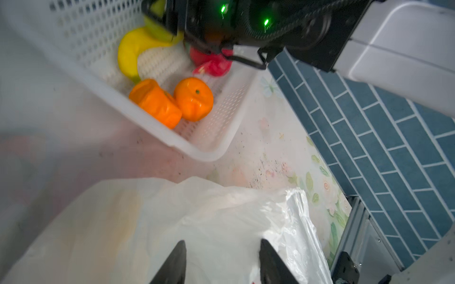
Measure the sideways offset of the white basket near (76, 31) from the jaws. In millimeters, please. Count right as positive.
Answer: -192
Determine if the orange near (193, 96) is positioned left of the end effector.
Answer: Yes.
Give me the depth of the white basket. In millimeters, please.
Answer: 210
how far forward must the claw go to be level with the orange near (193, 96)
In millimeters, please.
Answer: 218
